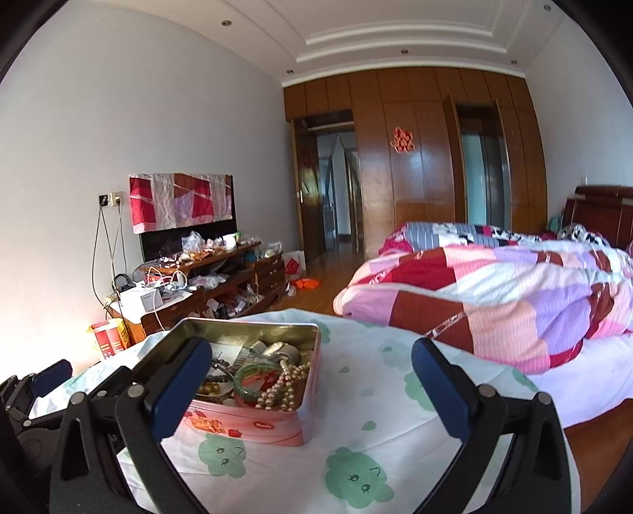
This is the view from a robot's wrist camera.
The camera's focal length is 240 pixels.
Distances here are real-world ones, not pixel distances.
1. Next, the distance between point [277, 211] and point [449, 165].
About 2.20 m.
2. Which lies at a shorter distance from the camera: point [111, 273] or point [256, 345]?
Point [256, 345].
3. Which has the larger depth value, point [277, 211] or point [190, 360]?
Point [277, 211].
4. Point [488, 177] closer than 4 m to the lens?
Yes.
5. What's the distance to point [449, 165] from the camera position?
About 2.38 m.
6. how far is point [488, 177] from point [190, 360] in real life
About 3.96 m.
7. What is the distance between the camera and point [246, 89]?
About 2.13 m.
